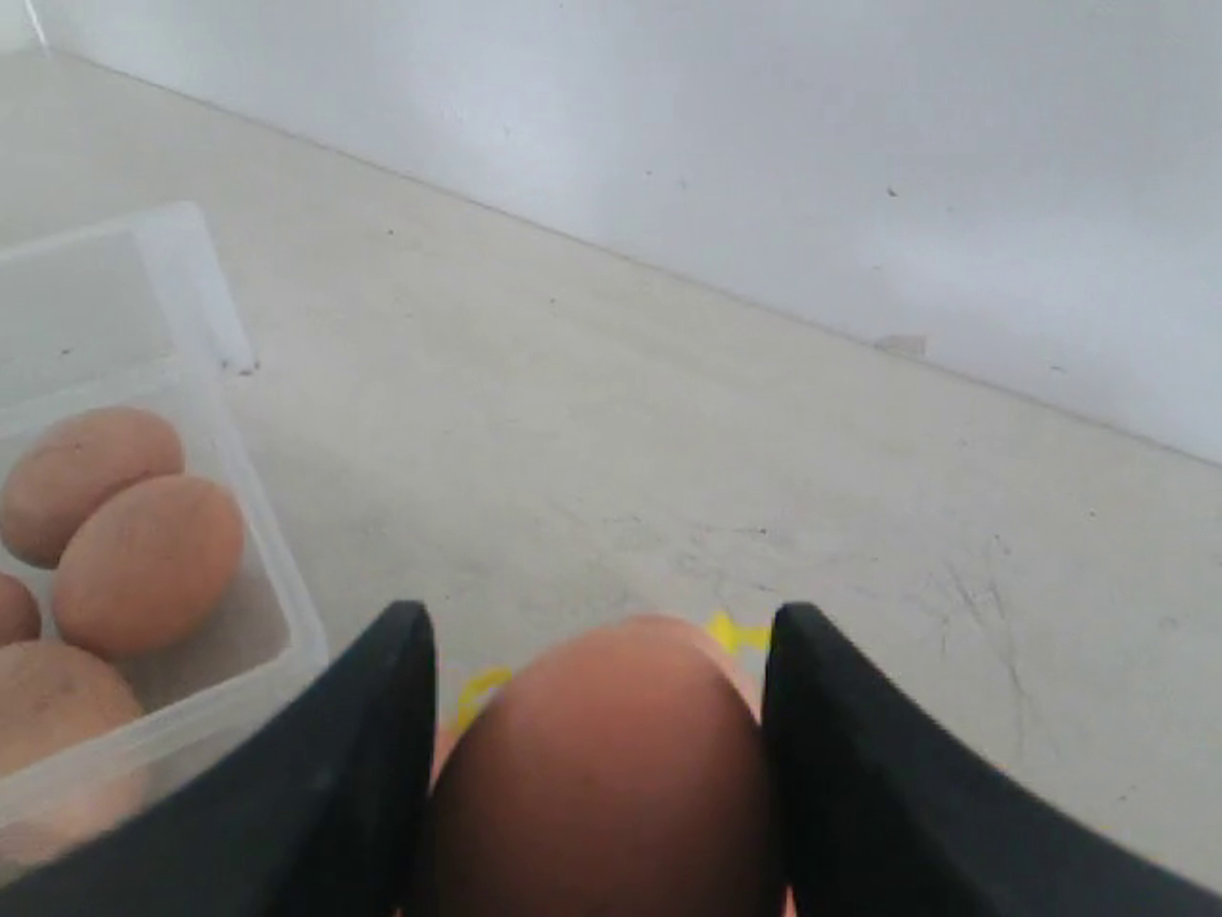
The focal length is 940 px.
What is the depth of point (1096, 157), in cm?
29.4
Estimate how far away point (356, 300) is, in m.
0.441
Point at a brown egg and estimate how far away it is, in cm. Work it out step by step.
Position in the image: (149, 564)
Edge pixels: (84, 523), (211, 608)
Apparent size = √((211 − 84)² + (608 − 523)²) = 153 px
Actual size ≈ 4.2 cm
Distance from the camera = focal length × actual size ÷ apparent size = 940 × 4.2 ÷ 153 = 25.8 cm
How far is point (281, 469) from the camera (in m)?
0.345
